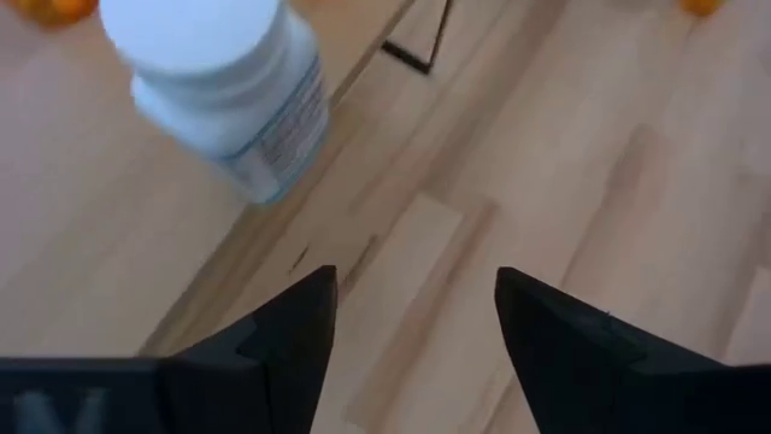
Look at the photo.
to reach the white bottle located at (x=221, y=54) do the jaws go right? Write 1 for yes and 0 for no.
Answer:
0
in my own camera frame should I move up or down so I'm pointing straight at the white bottle located at (x=221, y=54)
Use a full sentence.
Answer:
The gripper, to aim squarely at the white bottle located at (x=221, y=54), must move in the image up.
Relative to the gripper, how far over to the left or right is the white cap located at (x=183, y=37), in inches? Use a full sentence.
Answer:
To line the gripper up with the white cap located at (x=183, y=37), it needs to move 2.1 in to the left.
Which direction along the image's vertical axis must the gripper shift to point at the white cap located at (x=183, y=37)? Use a full sentence.
Answer:
In the gripper's camera frame, the direction toward the white cap located at (x=183, y=37) is up.
